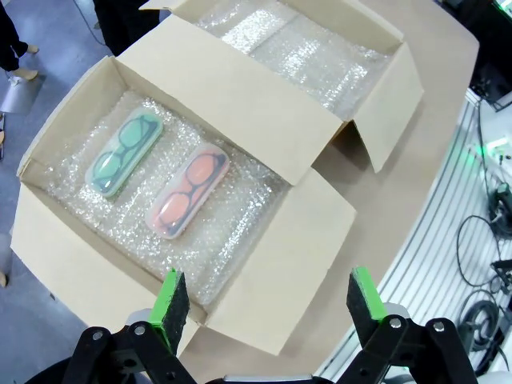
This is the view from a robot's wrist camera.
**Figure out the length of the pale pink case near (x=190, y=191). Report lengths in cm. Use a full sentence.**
In the real world, the longest dimension of the pale pink case near (x=190, y=191) is about 16.8cm.

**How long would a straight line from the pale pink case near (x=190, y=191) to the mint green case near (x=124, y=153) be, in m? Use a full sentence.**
From the pale pink case near (x=190, y=191) to the mint green case near (x=124, y=153) it is 0.123m.

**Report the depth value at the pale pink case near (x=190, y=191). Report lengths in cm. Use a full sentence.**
From the lens, the pale pink case near (x=190, y=191) is about 45.6cm away.

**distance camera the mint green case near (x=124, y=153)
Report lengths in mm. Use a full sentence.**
The distance from the camera to the mint green case near (x=124, y=153) is 421mm.

